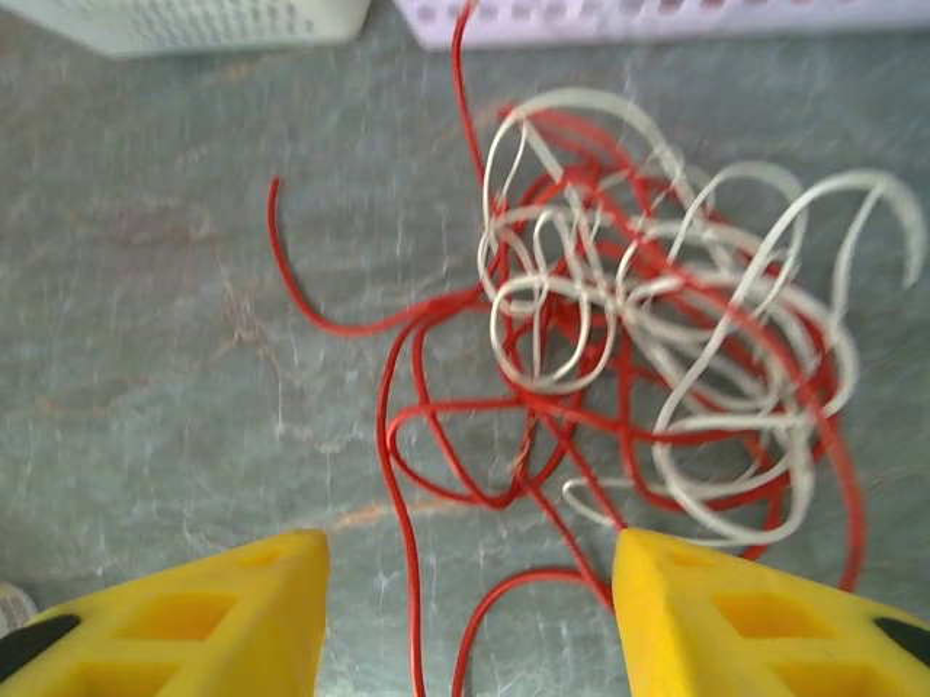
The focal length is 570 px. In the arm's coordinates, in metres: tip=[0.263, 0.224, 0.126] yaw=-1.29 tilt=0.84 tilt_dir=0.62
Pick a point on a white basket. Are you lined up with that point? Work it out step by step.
White basket: at (114, 28)
Spot straight below the gripper: (585, 545)
Gap right in the image ≈ -0.232 m
Gap up in the image ≈ 0.269 m
Image right, in the arm's axes = (cos(yaw), sin(yaw)) = (cos(-1.29), sin(-1.29)) = (0.277, -0.961)
Image up, in the arm's axes = (-sin(yaw), cos(yaw)) = (0.961, 0.277)
Move = gap right × image right + gap up × image up = -0.232 × (0.277, -0.961) + 0.269 × (0.961, 0.277) = (0.194, 0.297) m
Target = tip + move = (0.263, 0.224) + (0.194, 0.297) = (0.457, 0.521) m
Distance to move = √(0.194² + 0.297²) = 0.355 m
Lined up (within 0.02 m)? 0.355 ≥ 0.02, so no
